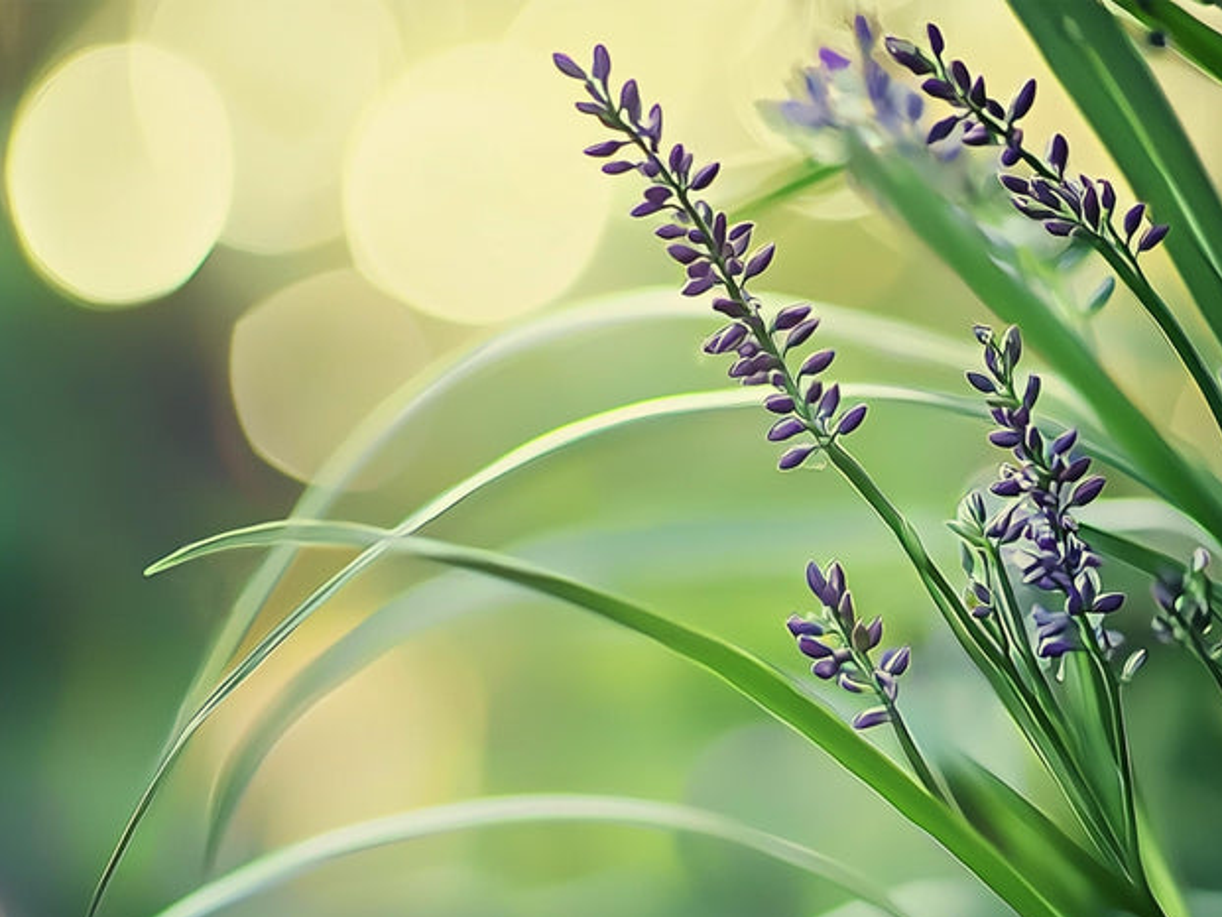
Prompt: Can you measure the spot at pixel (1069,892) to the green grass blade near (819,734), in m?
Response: about 0.066 metres

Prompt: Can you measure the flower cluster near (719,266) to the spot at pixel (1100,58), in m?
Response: about 0.080 metres

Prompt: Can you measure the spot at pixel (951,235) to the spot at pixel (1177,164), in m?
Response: about 0.081 metres

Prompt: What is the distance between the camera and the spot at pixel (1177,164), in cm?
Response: about 33.1 centimetres

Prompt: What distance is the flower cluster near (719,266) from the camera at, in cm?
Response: about 30.6 centimetres

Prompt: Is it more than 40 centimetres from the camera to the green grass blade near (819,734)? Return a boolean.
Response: false

